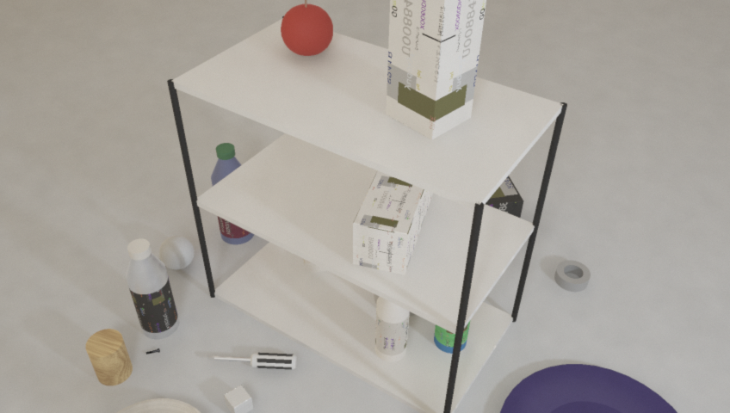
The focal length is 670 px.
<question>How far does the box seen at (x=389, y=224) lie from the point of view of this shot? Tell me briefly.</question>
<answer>32.4 inches, roughly.</answer>
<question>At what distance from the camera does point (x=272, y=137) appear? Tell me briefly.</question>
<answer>It's about 56.8 inches away.</answer>
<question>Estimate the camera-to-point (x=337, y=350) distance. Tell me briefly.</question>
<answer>Around 39.5 inches.</answer>
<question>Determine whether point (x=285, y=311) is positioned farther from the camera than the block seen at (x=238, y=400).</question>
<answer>Yep</answer>
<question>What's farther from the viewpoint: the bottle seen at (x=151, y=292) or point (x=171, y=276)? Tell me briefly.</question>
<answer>My answer is point (x=171, y=276).</answer>
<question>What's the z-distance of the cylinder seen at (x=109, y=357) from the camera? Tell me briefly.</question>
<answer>36.4 inches.</answer>
